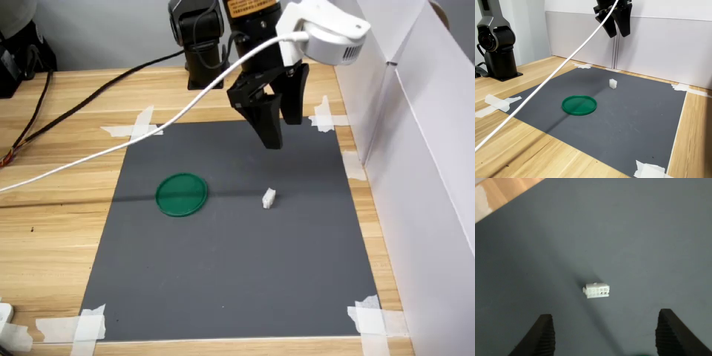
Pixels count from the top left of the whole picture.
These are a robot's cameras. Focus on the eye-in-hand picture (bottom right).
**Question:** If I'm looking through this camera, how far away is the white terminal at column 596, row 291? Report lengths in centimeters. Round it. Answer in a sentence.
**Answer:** The white terminal at column 596, row 291 appears at a camera distance of 25 cm.

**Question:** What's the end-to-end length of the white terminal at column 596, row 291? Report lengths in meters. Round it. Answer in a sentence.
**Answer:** At its longest, the white terminal at column 596, row 291 measures roughly 0.03 m.

